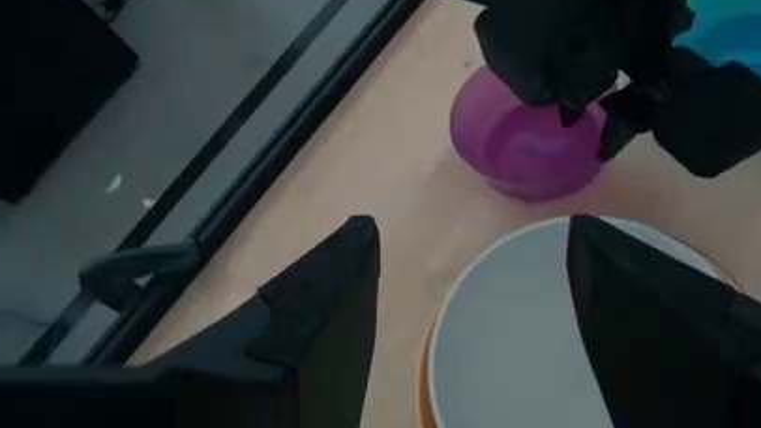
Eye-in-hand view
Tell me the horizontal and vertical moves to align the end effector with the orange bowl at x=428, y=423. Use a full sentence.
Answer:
To aim the arm at the orange bowl at x=428, y=423, jog it 0.9 cm to the left and 17.7 cm down.
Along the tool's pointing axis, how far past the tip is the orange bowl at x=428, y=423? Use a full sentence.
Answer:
For the fingertips to be even with the orange bowl at x=428, y=423, the arm must advance 13.6 cm.
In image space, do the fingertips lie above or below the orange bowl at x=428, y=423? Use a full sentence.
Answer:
The fingertips appear above the orange bowl at x=428, y=423 in the photo.
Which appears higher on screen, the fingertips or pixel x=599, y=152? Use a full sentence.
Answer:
Pixel x=599, y=152 is higher in the photo.
